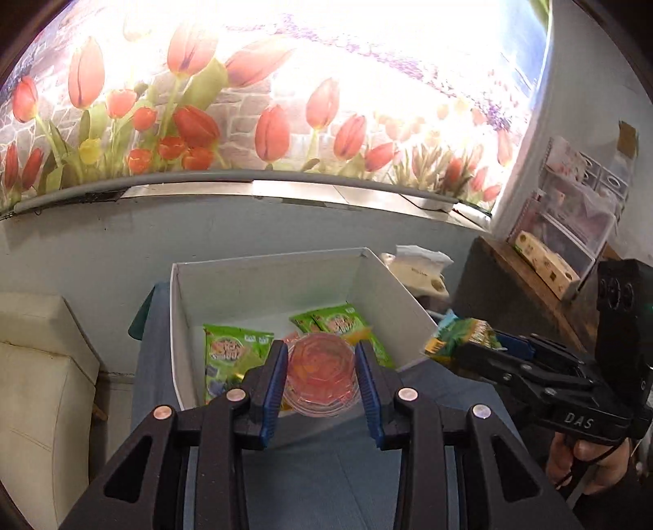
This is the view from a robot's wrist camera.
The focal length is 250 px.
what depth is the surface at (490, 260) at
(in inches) 30.9 in
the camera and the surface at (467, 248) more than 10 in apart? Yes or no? yes
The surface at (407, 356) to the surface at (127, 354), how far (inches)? 32.0 in
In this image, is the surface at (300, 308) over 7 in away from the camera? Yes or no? yes
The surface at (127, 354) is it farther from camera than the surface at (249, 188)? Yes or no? yes
